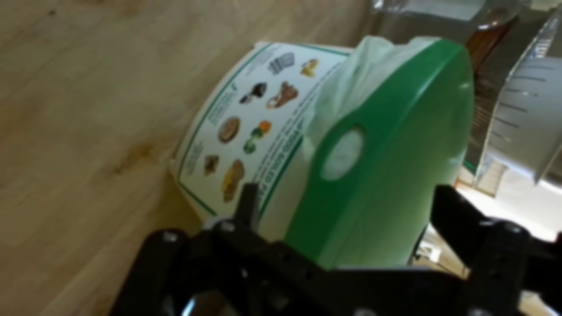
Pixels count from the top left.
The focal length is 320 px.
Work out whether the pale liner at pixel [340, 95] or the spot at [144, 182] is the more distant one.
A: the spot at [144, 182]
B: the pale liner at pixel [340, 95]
A: the spot at [144, 182]
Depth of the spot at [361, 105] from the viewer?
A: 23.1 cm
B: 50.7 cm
A: 23.1 cm
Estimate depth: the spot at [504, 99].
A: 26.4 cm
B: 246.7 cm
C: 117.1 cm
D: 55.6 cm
D: 55.6 cm
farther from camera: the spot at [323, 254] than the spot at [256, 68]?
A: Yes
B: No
B: No
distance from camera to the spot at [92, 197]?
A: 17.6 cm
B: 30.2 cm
B: 30.2 cm
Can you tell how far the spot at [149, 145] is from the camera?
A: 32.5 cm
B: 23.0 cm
A: 32.5 cm
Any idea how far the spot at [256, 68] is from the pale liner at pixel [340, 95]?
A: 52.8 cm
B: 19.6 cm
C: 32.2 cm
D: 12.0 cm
D: 12.0 cm
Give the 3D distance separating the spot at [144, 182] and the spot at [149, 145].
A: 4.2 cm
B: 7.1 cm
A: 4.2 cm
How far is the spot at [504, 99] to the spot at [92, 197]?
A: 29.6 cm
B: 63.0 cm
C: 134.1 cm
B: 63.0 cm
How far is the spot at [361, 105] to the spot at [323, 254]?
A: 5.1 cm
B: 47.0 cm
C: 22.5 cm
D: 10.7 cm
D: 10.7 cm
